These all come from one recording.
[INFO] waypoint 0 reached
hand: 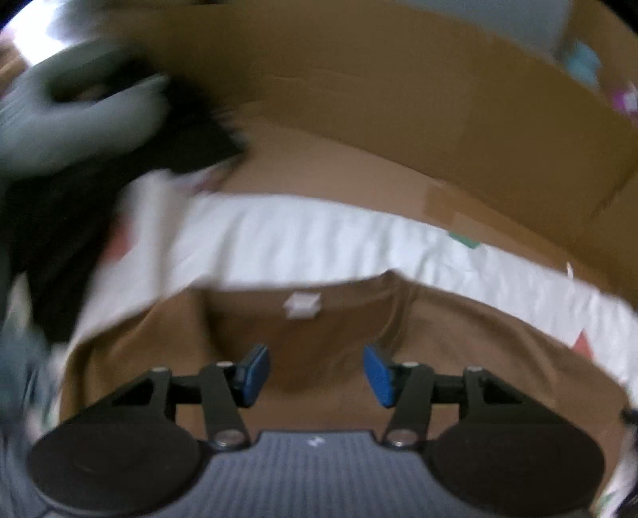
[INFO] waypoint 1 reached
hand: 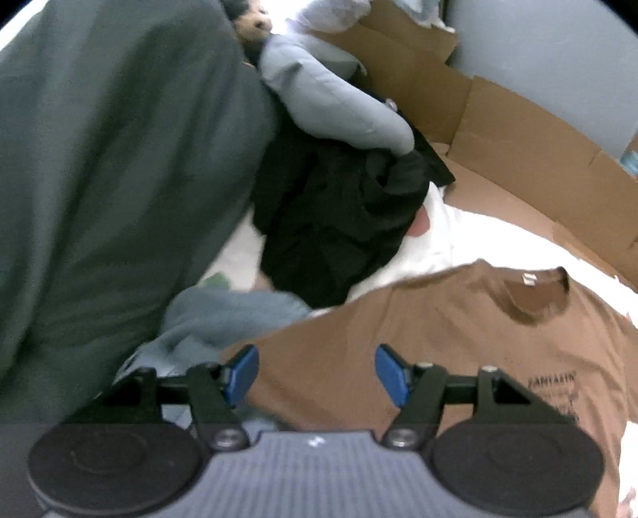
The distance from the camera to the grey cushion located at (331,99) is 32 cm.
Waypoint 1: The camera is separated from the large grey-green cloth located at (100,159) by 21 cm.
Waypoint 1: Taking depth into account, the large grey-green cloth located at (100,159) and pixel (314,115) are 27 cm apart.
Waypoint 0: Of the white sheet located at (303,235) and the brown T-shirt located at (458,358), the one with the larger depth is the white sheet.
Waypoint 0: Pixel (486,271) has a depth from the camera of 28 cm.
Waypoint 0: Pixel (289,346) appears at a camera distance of 25 cm.
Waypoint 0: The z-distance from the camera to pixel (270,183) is 37 cm.
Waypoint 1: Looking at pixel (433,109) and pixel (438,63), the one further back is pixel (433,109).
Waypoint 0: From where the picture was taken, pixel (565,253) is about 29 cm away.
